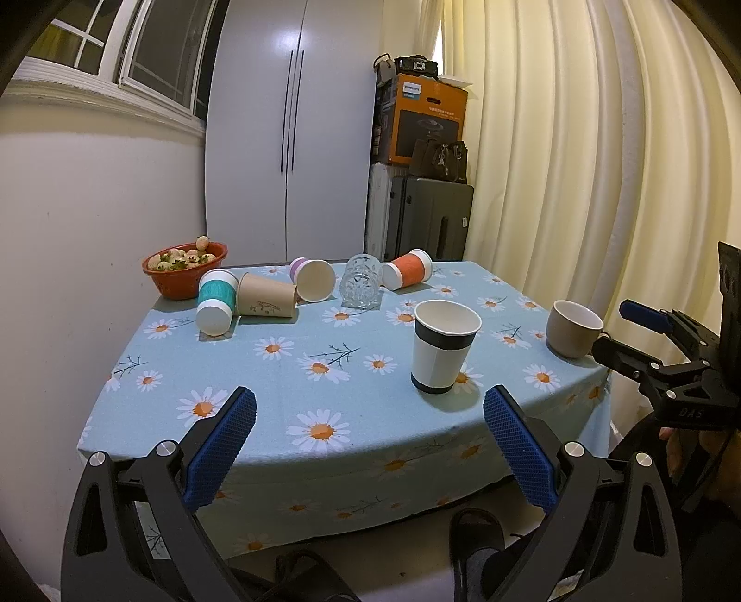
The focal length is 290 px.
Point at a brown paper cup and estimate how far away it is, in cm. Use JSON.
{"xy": [260, 295], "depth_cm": 40.8}
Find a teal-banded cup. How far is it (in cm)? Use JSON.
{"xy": [217, 287], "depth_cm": 38.4}
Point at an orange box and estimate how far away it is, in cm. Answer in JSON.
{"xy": [415, 107], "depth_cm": 124.6}
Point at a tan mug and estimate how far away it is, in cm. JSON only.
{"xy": [574, 327], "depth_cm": 35.8}
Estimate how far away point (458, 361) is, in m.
0.296
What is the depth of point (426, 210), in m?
1.318
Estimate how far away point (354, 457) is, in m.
0.244
